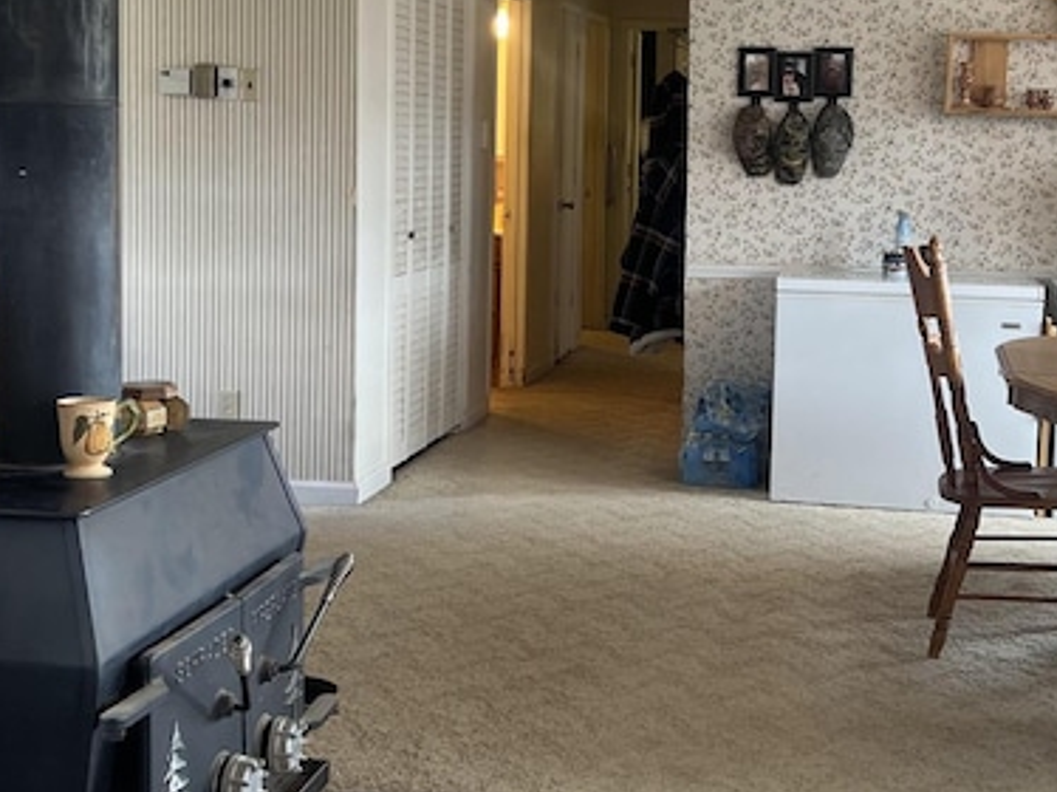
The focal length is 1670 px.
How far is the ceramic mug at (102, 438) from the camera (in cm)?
240.8
